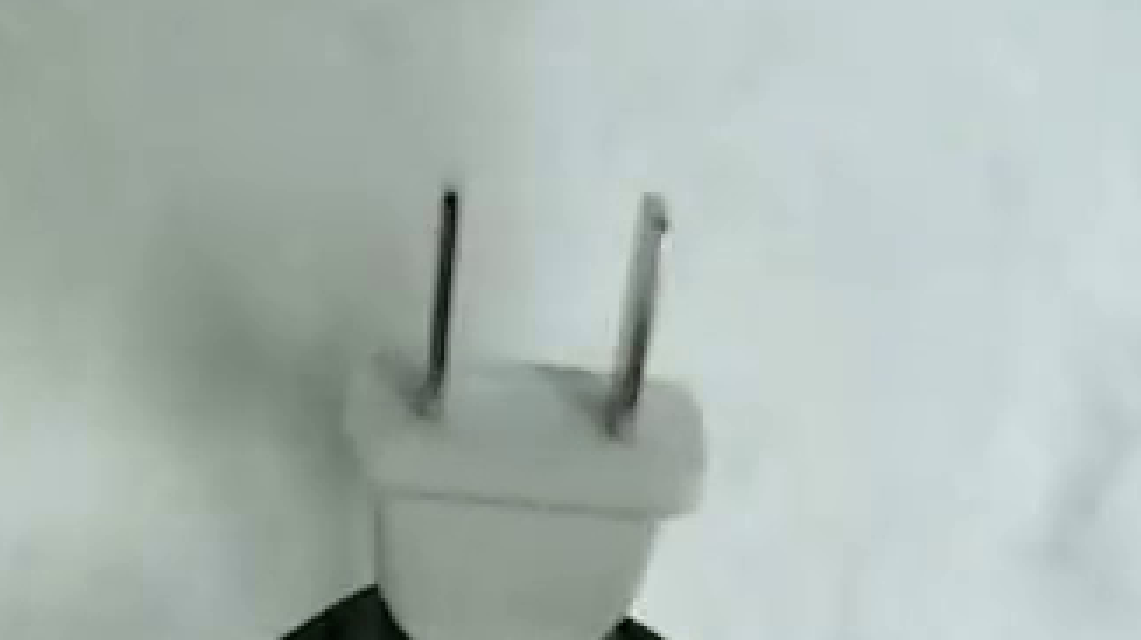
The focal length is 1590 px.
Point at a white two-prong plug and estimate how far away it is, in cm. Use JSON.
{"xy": [523, 477], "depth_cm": 11.6}
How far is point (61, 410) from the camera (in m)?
0.14
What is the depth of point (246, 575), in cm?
15.1
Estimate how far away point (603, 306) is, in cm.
14.1
